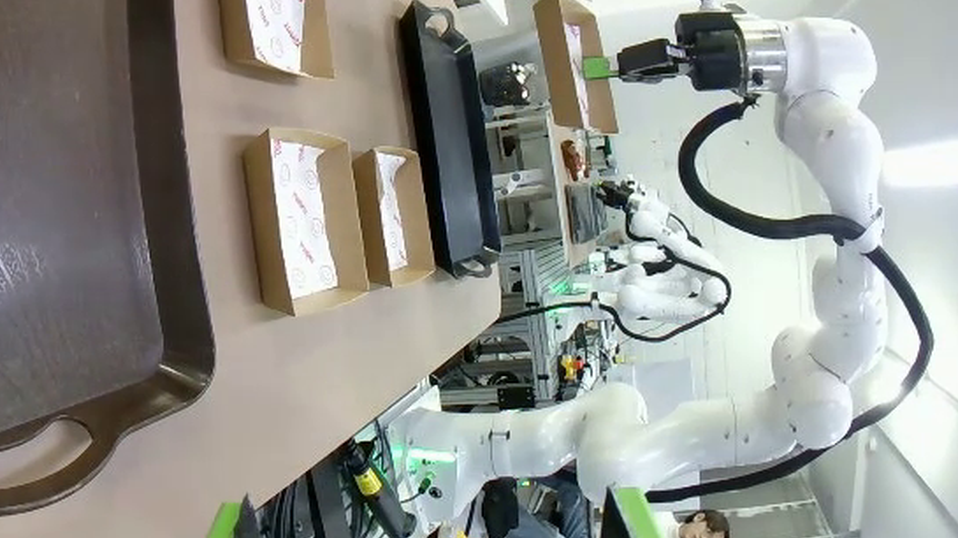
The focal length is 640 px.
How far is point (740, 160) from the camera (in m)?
4.222
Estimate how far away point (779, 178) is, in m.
4.099
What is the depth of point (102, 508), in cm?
31.0
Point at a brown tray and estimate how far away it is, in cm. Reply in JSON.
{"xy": [32, 282], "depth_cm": 28.0}
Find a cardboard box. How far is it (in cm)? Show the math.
Position in the image: (419, 266)
Opposite edges: (383, 146), (403, 283)
Size in pixels = √((403 − 383)² + (283 − 146)²) = 138 px
True size ≈ 15.6 cm
Distance from the camera = focal length × true size / size in pixels = 640 × 15.6 / 138 = 72.3 cm
